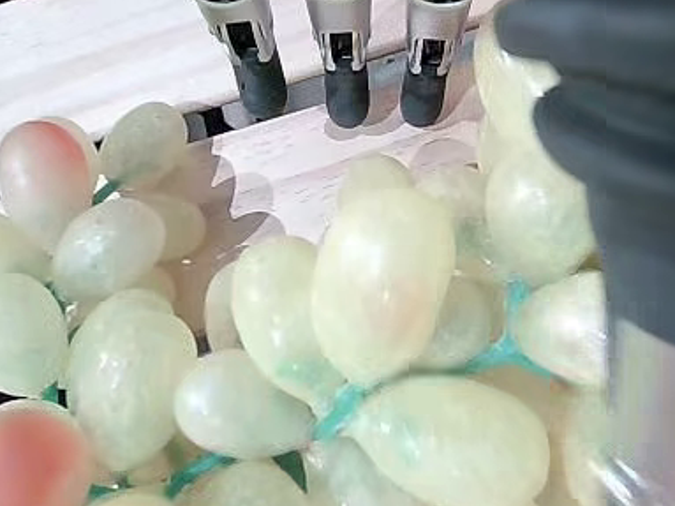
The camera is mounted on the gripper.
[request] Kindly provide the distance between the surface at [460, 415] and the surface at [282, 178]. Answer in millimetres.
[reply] Around 112 millimetres.
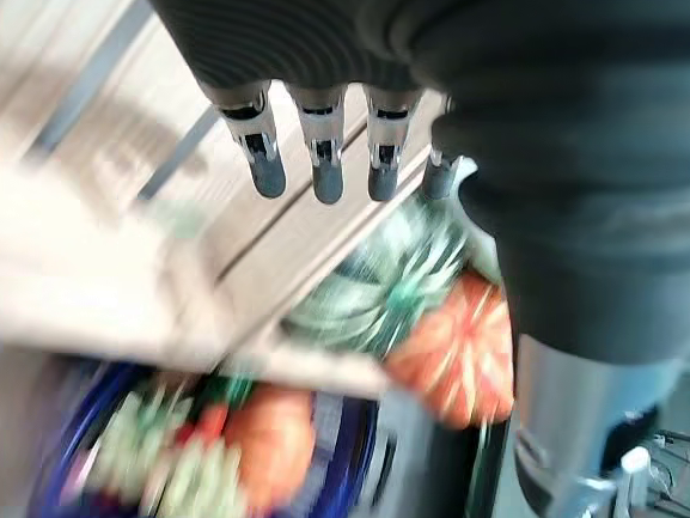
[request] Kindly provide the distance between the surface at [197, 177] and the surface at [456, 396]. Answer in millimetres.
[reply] Around 404 millimetres.
